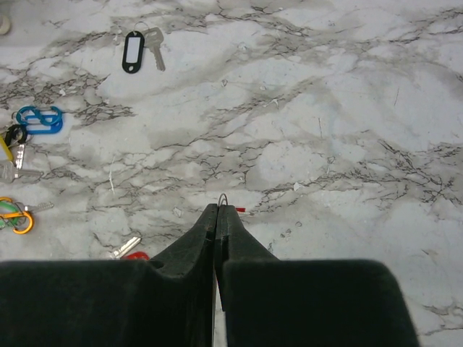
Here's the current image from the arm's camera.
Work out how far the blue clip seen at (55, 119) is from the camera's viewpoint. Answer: Around 0.311 m.
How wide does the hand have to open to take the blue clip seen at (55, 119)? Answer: Looks like 0.022 m.
